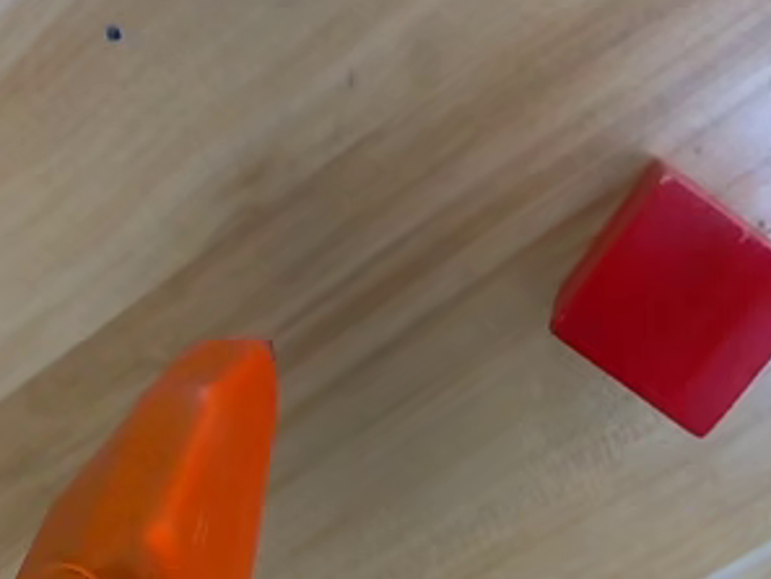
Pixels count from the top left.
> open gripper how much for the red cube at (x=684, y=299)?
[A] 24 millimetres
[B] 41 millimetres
B
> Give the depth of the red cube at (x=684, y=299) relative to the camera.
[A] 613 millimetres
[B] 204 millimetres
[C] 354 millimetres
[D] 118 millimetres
B
